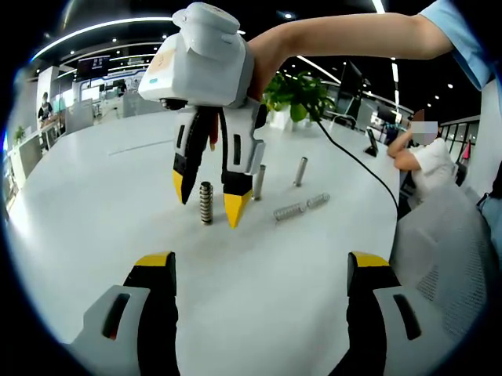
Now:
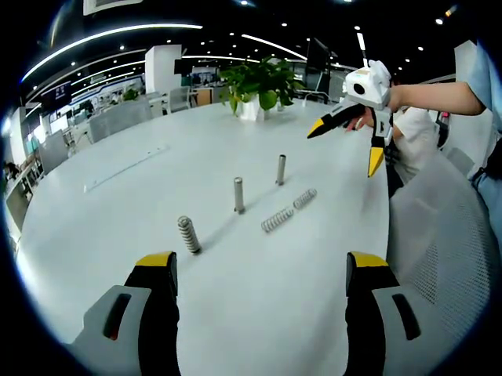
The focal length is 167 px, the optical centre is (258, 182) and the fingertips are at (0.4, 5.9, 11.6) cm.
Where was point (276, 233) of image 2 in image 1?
[287, 224]
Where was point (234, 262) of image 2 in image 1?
[243, 239]
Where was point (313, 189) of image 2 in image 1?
[327, 194]
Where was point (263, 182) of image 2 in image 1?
[281, 181]
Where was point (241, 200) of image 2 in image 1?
[260, 189]
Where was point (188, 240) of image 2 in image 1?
[204, 207]
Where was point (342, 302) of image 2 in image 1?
[343, 302]
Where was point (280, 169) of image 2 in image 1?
[300, 171]
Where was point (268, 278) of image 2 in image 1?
[272, 261]
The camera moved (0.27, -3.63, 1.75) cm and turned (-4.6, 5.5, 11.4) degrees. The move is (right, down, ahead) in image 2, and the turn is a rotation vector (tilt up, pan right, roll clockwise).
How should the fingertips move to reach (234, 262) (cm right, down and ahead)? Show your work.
Same point in image 1: (243, 239)
Lens distortion: too large to triangulate
Estimated depth ≈ 17.8 cm
Right of the camera ≈ -2.7 cm
Down from the camera ≈ 9.3 cm
From the fingertips = (right, down, depth) - fingertips = (-2.7, 9.3, 17.8) - (0.4, 5.9, 11.6) = (-3.1, 3.4, 6.2) cm
Between the fingers? no
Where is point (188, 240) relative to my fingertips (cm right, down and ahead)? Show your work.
Same point in image 1: (204, 207)
Lens distortion: too large to triangulate
Estimated depth ≈ 16.6 cm
Right of the camera ≈ -7.8 cm
Down from the camera ≈ 6.5 cm
From the fingertips = (right, down, depth) - fingertips = (-7.8, 6.5, 16.6) - (0.4, 5.9, 11.6) = (-8.2, 0.6, 5.0) cm
Between the fingers? no
